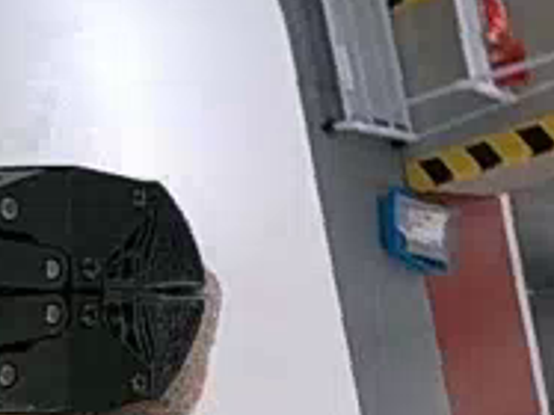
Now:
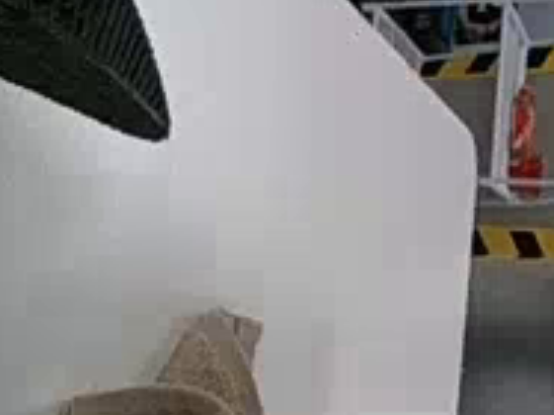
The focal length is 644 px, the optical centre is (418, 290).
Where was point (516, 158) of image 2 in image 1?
[496, 51]
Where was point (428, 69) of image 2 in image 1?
out of view
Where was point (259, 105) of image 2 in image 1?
out of view
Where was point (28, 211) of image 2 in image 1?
out of view
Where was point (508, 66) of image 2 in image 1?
out of view
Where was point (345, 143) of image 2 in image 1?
out of view
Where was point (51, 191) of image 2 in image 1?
out of view
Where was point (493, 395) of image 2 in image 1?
out of view
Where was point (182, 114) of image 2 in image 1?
out of view
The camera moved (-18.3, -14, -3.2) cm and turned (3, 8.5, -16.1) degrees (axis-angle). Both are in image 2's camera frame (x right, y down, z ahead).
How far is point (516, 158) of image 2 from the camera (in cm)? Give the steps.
In image 1: (496, 51)
Lens distortion: small
With the camera's turn undone = (496, 51) rotated by (-3, -8.5, 16.1) degrees = (457, 108)
Disparity in x = 457 - 516 = -59 px
Pixels from centre = 457 - 418 = 39 px
Depth = (focal length × move right - pixels from centre × move ahead) / disparity = (644 × (-18.3) - 39 × (-3.2)) / (-59) = (-11785.2 - (-124.8)) / (-59) = -11660.4 / (-59) = 197.6 cm
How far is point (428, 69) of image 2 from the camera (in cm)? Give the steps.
In image 1: out of view, so can't triangulate
Depth by eye ≈ 232.4 cm
